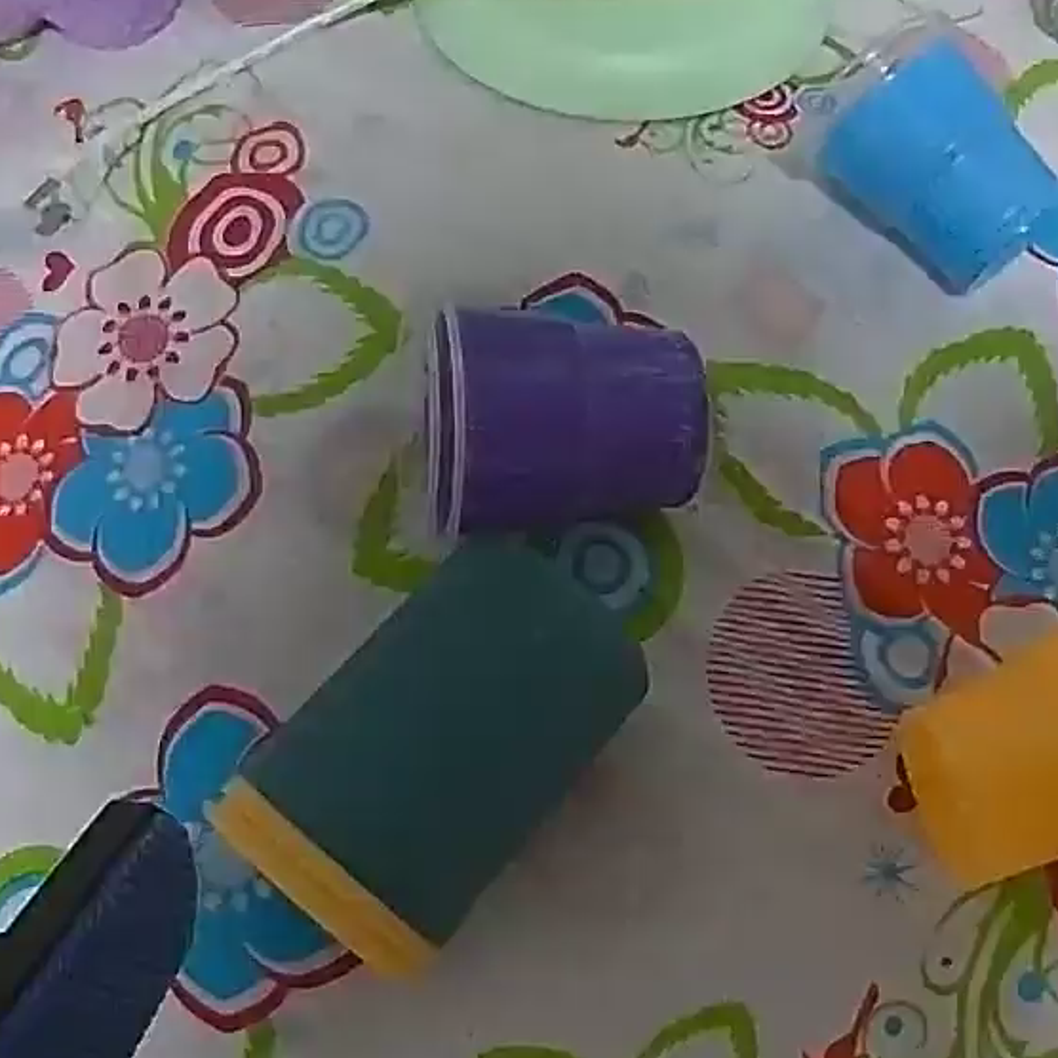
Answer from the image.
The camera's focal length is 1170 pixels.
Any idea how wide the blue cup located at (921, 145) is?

8.0 centimetres

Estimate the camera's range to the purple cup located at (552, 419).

30.4 centimetres

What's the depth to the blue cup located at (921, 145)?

37.0 centimetres

